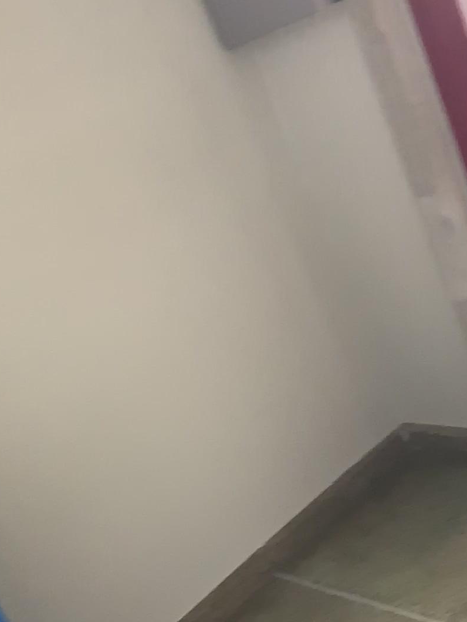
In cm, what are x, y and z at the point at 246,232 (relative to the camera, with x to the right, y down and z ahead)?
(3, -22, 261)

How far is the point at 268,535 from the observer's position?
2.61m

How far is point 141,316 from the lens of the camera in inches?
94.1

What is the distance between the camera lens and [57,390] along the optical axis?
2.24 metres

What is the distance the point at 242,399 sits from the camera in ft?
8.47

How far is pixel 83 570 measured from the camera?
7.42 ft

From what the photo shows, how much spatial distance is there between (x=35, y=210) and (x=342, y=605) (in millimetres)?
1223

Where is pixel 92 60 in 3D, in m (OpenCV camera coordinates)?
(-0.35, -0.61, 2.33)

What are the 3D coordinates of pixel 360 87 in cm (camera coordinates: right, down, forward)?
(31, -55, 237)

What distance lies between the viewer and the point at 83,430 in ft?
7.47

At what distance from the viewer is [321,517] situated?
270 cm

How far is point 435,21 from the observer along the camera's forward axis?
2192mm

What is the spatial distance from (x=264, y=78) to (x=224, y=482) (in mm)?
1110

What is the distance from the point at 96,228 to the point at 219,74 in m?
0.58

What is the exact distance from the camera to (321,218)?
273 cm
